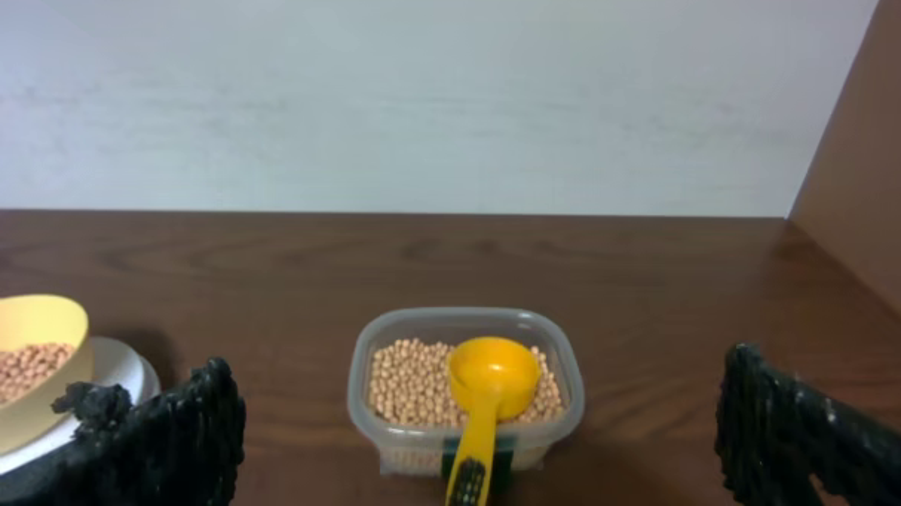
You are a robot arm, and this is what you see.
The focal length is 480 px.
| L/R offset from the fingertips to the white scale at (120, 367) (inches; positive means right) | -11 |
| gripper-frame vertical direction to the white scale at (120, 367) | down |
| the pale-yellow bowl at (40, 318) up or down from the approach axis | down |
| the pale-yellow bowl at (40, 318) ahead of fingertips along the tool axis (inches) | 9 |
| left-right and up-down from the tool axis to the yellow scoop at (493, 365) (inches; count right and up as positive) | [1, -6] |
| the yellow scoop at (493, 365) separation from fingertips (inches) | 10 |
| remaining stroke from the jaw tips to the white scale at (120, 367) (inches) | 8 |
